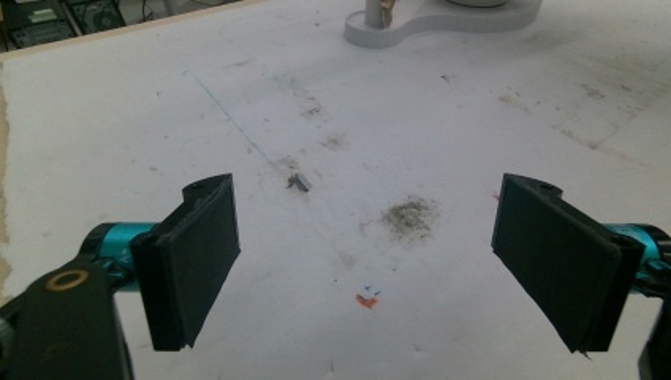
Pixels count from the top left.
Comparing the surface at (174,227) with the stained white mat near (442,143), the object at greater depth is the stained white mat near (442,143).
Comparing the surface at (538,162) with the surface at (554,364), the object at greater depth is the surface at (538,162).
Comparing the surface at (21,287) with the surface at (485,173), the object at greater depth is the surface at (485,173).
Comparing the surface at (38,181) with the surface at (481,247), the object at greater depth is the surface at (38,181).
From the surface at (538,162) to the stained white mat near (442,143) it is 6.1 centimetres.
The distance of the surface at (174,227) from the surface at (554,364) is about 15.0 centimetres.
